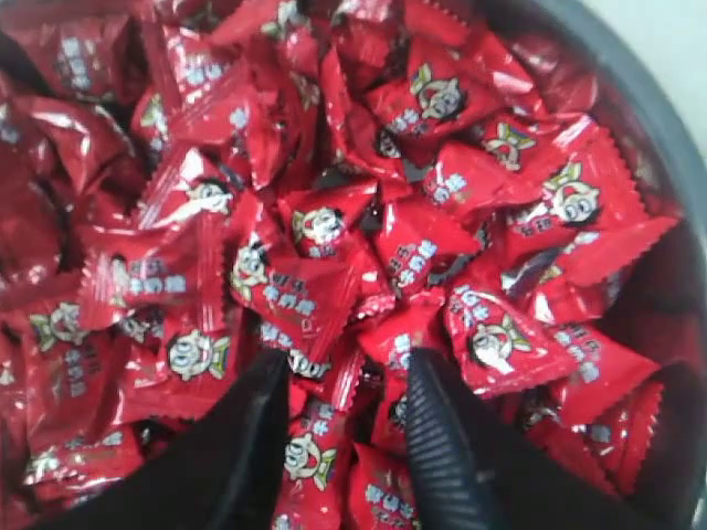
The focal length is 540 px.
Which way and how far, horizontally and vertically, to line the fingers up with the red candies at (x=320, y=237)?
A. left by 0.7 cm, down by 2.2 cm
B. left by 0.7 cm, up by 2.2 cm
Answer: B
What is the remaining forward travel for the fingers to reach the red candies at (x=320, y=237)?
A. 6.0 cm
B. 3.5 cm
Answer: B
